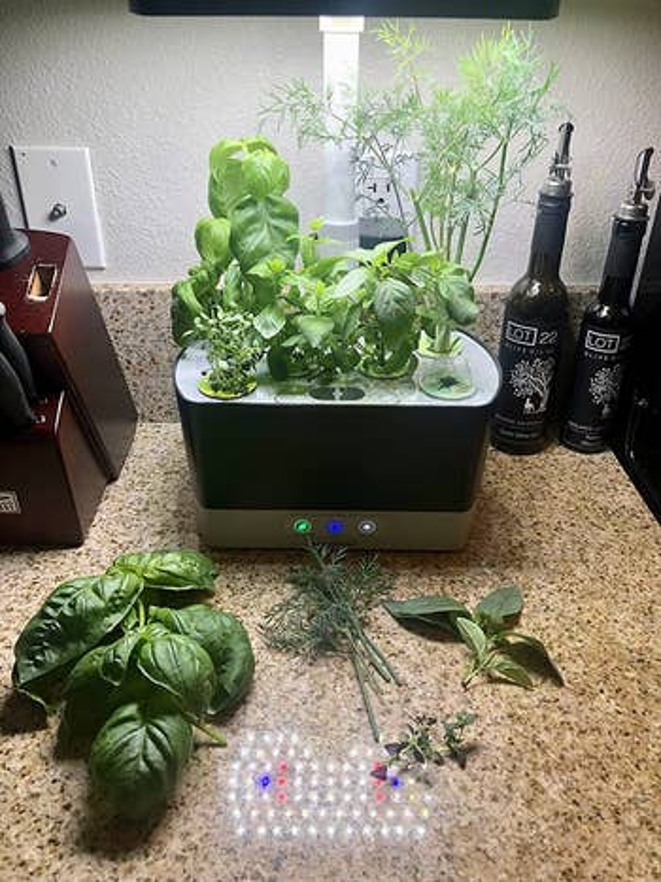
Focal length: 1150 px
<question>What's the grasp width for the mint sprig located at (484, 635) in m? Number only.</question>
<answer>0.075</answer>
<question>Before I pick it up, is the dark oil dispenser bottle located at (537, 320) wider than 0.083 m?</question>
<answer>No.</answer>
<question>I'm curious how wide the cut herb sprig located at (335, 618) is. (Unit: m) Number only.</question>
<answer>0.096</answer>
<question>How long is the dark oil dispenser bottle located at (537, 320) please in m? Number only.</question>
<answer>0.278</answer>
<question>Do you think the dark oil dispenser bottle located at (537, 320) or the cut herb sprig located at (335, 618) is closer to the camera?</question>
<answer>cut herb sprig</answer>
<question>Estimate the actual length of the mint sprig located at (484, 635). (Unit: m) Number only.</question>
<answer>0.132</answer>
